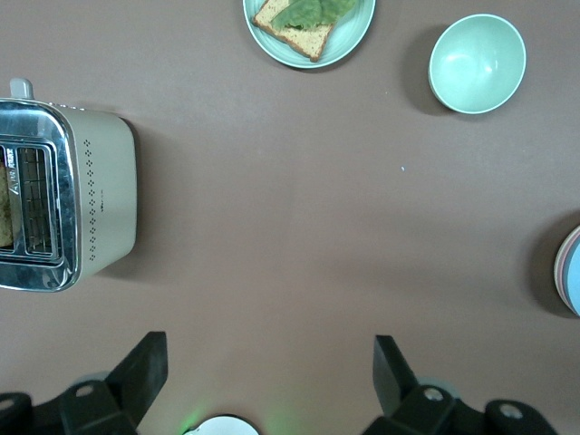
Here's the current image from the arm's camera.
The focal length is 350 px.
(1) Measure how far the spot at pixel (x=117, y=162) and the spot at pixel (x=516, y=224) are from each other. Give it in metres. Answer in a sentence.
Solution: I get 0.653 m.
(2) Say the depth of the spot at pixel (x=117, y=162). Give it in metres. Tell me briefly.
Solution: About 0.530 m.
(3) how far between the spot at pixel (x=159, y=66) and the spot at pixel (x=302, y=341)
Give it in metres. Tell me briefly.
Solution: approx 0.538 m
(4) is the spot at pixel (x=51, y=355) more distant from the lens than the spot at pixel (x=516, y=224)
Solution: yes
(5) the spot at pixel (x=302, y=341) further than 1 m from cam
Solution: no
